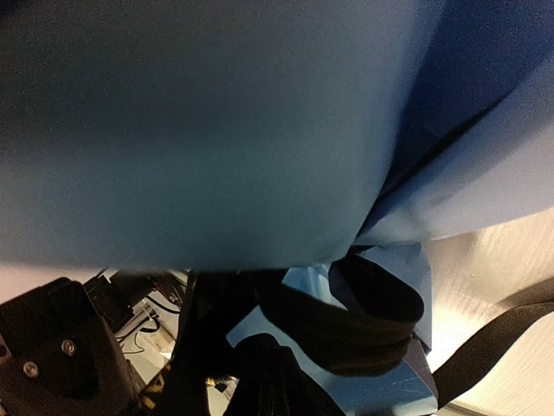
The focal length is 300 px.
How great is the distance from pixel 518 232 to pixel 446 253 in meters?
0.04

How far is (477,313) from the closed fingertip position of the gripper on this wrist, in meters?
0.13

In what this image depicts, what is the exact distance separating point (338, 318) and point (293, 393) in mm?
28

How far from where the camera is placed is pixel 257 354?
0.259ft

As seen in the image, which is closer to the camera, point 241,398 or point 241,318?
point 241,398

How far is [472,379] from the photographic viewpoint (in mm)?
112

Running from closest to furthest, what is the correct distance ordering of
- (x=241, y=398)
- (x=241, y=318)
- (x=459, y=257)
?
(x=241, y=398) → (x=241, y=318) → (x=459, y=257)

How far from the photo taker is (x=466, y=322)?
0.487 ft

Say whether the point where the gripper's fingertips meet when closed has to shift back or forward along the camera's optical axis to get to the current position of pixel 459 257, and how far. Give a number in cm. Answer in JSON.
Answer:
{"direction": "forward", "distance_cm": 3.9}

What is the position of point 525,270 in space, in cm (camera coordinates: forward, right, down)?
(10.8, 12.7, 3.1)

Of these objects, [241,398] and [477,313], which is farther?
[477,313]

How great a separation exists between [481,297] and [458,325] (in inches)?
1.25

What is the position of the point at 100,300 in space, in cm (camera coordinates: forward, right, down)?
(38.2, -25.3, 13.7)

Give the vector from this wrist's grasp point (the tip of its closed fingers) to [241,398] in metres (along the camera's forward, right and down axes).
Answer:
(-0.031, -0.010, -0.005)

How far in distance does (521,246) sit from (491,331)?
0.166 feet

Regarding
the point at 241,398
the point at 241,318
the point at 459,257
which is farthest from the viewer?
the point at 459,257

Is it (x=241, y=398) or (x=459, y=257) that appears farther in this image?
(x=459, y=257)

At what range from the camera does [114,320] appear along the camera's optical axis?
384mm

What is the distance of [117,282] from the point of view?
423mm

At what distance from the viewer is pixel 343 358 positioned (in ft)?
0.27

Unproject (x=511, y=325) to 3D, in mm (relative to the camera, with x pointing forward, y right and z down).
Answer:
(114, 128, 62)

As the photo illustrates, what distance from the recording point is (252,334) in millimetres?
84

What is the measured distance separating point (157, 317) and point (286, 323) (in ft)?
2.46

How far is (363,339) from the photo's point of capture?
0.09 m

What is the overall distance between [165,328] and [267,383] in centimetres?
78.5

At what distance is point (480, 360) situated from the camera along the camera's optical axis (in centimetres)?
11.6
